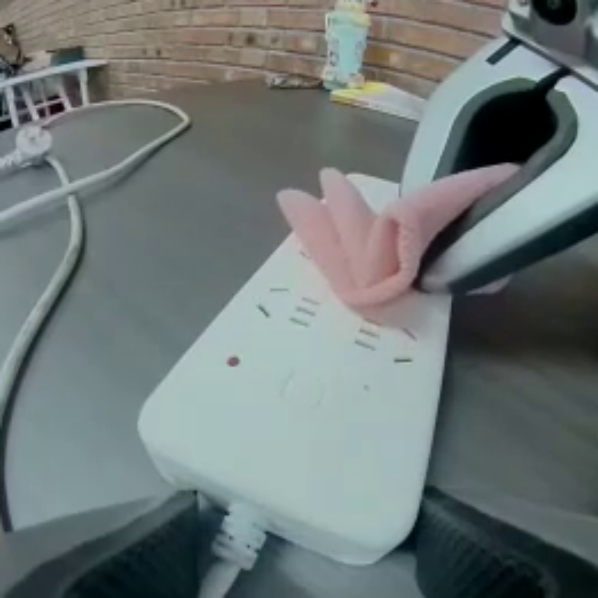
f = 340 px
Question: which one is more distant the white power strip or the pink cloth
Answer: the pink cloth

Question: Tell me if the white power strip would slide into a 12 cm opening without touching the sides.
Answer: yes

